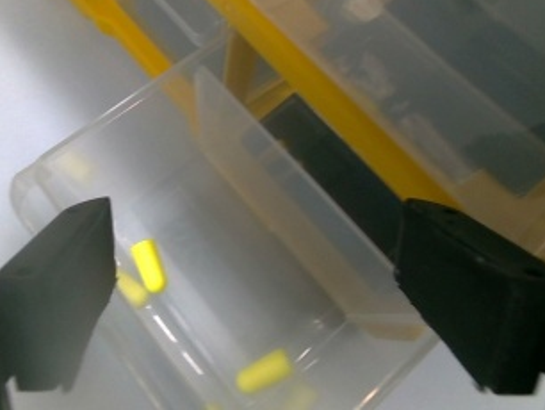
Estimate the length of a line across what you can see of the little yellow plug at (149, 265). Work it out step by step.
Real size: about 2.5 cm
Opposite edges: (140, 241), (160, 291)
Size in the image = sqrt((160 - 140)^2 + (291 - 241)^2) = 54 px
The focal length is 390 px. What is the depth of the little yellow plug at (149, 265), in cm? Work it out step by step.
Distance = focal length * real size / size in the image = 390 * 2.5 / 54 = 18.1 cm
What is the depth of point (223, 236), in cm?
22.1
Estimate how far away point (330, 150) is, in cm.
23.6
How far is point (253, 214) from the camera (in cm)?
22.5
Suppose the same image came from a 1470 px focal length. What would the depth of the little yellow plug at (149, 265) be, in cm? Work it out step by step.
Distance = focal length * real size / size in the image = 1470 * 2.5 / 54 = 68.1 cm
